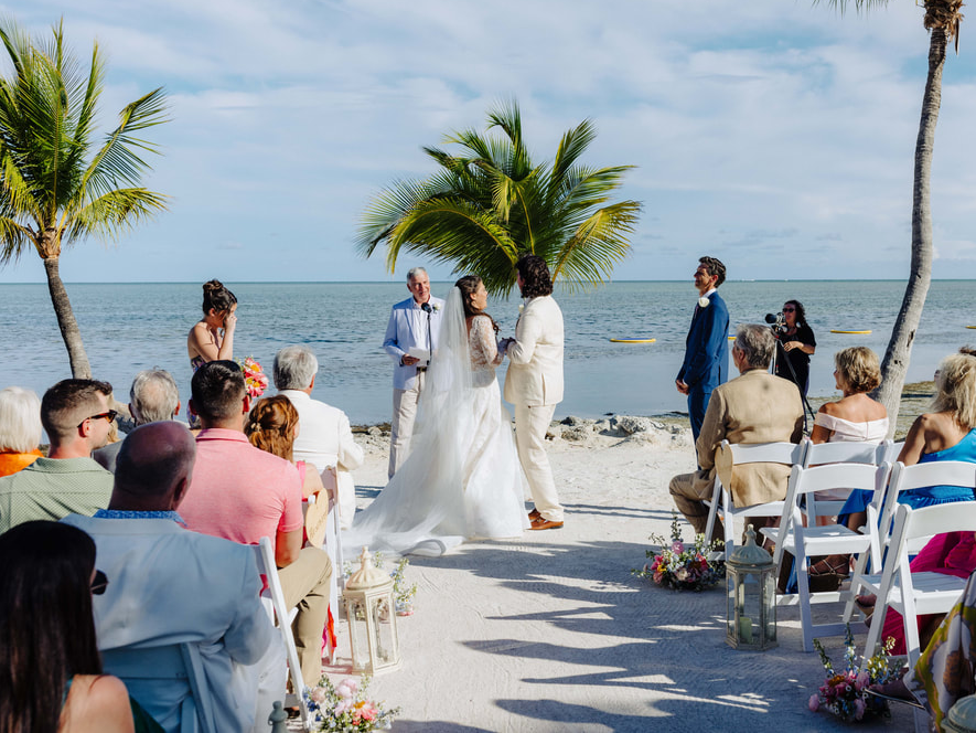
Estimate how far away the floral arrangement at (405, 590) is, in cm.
490.6
